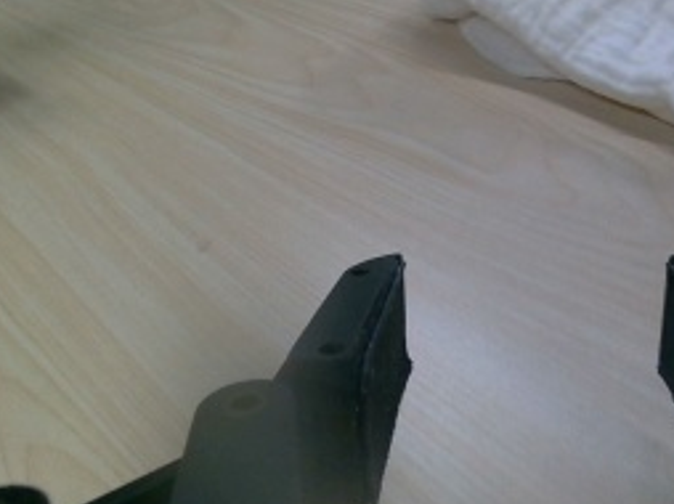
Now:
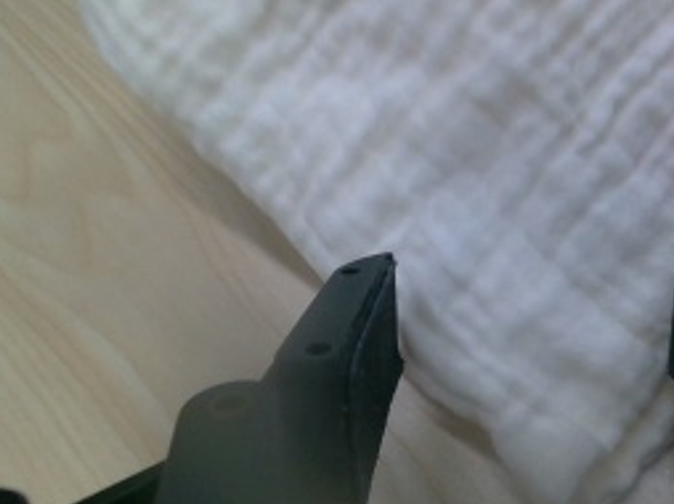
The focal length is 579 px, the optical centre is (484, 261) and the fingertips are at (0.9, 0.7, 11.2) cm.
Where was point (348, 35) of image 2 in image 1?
out of view
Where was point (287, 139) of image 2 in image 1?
out of view
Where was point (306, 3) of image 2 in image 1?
out of view
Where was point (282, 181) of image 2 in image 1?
[525, 10]
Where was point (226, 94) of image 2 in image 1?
out of view
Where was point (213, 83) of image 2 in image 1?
out of view
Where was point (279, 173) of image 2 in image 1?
[524, 6]
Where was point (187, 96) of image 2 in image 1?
out of view
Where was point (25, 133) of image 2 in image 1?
[300, 56]
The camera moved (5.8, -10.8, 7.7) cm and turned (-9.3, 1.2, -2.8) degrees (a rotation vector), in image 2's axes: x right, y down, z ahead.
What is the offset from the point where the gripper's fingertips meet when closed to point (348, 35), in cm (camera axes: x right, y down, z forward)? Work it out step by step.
Match in image 1: out of view, so can't triangulate
Depth by eye ≈ 11.8 cm
Right of the camera = (x - centre x) · depth / focal length = (348 - 484) · 11.8 / 579 = -2.8 cm
Down from the camera = (y - centre y) · depth / focal length = (35 - 261) · 11.8 / 579 = -4.6 cm
Offset = (right, down, depth) - fingertips = (-2.8, -4.6, 11.8) - (0.9, 0.7, 11.2) = (-3.7, -5.3, 0.6) cm
Would closing now pinch that exact spot? no
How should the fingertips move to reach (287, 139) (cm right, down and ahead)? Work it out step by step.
Match in image 1: out of view, so can't triangulate
Depth by eye ≈ 11.7 cm
Right of the camera = (x - centre x) · depth / focal length = (287 - 484) · 11.7 / 579 = -4.0 cm
Down from the camera = (y - centre y) · depth / focal length = (139 - 261) · 11.7 / 579 = -2.5 cm
Offset = (right, down, depth) - fingertips = (-4.0, -2.5, 11.7) - (0.9, 0.7, 11.2) = (-4.9, -3.2, 0.5) cm
Would closing now pinch that exact spot? no
